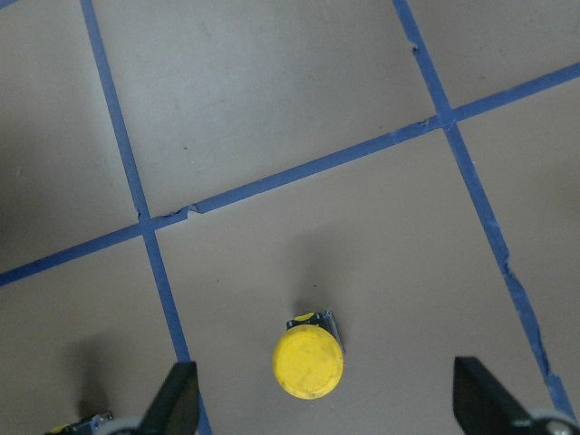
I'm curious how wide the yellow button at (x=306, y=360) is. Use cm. 3.8cm
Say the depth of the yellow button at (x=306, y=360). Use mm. 227mm
